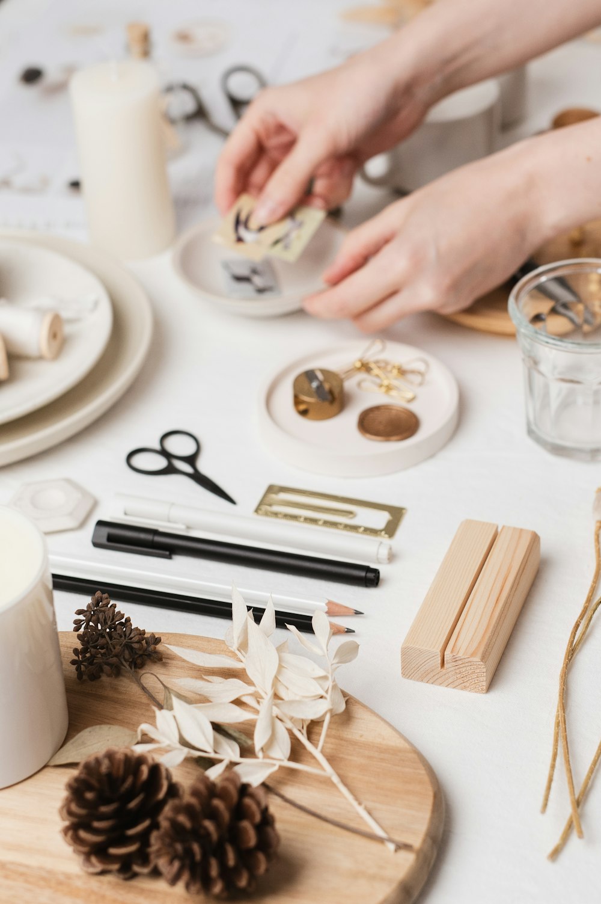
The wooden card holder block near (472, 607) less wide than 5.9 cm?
Yep.
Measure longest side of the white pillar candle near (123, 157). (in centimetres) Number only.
12.7
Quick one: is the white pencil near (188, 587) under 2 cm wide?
Yep.
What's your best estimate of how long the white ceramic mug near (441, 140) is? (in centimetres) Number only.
10.8
